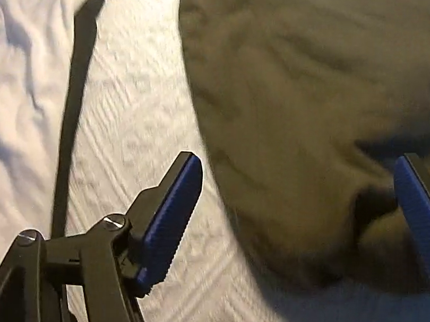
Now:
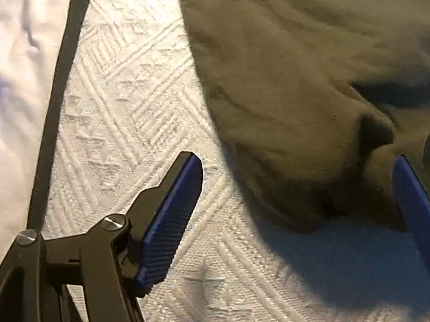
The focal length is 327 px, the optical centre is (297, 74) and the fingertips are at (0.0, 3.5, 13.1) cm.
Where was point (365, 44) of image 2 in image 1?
[372, 94]
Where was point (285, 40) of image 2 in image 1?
[290, 95]
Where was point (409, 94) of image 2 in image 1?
[416, 147]
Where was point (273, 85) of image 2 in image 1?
[276, 146]
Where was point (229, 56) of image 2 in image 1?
[232, 114]
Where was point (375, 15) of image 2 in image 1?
[383, 57]
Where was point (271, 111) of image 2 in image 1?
[274, 175]
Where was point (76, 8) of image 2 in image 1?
[79, 64]
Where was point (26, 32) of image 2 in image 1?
[30, 96]
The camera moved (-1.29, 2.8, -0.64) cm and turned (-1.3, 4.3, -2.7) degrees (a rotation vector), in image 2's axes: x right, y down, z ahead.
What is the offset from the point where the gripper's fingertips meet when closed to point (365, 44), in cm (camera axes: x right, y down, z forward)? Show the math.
In image 1: (372, 94)
Lens distortion: small
With the camera's turn undone = (372, 94) rotated by (1.3, -4.3, 2.7) degrees = (346, 89)
Disparity in y = 89 − 44 = 45 px
Pixels from centre = 89 − 74 = 15 px
Depth = (focal length × move down − pixels from centre × move ahead) ÷ disparity = (327 × 2.8 − 15 × (-0.64)) ÷ 45 = (915.6 − (-9.6)) ÷ 45 = 925.2 ÷ 45 = 20.6 cm
Right of the camera = (x − centre x) × depth ÷ focal length = (365 − 297) × 20.6 ÷ 327 = 4.3 cm
Down from the camera = (y − centre y) × depth ÷ focal length = (44 − 74) × 20.6 ÷ 327 = -1.9 cm
Offset = (right, down, depth) − fingertips = (4.3, -1.9, 20.6) − (0.0, 3.5, 13.1) = (4.3, -5.4, 7.5) cm
Would the fingertips close on that exact spot? no
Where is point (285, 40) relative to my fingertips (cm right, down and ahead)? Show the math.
In image 1: (290, 95)
Lens distortion: small
With the camera's turn undone = (290, 95) rotated by (1.3, -4.3, 2.7) degrees = (265, 87)
Disparity in y = 87 − 40 = 47 px
Pixels from centre = 87 − 74 = 13 px
Depth = (focal length × move down − pixels from centre × move ahead) ÷ disparity = (327 × 2.8 − 13 × (-0.64)) ÷ 47 = (915.6 − (-8.32)) ÷ 47 = 923.92 ÷ 47 = 19.7 cm
Right of the camera = (x − centre x) × depth ÷ focal length = (285 − 297) × 19.7 ÷ 327 = -0.7 cm
Down from the camera = (y − centre y) × depth ÷ focal length = (40 − 74) × 19.7 ÷ 327 = -2.0 cm
Offset = (right, down, depth) − fingertips = (-0.7, -2.0, 19.7) − (0.0, 3.5, 13.1) = (-0.7, -5.5, 6.6) cm
Would the fingertips close on that exact spot? no
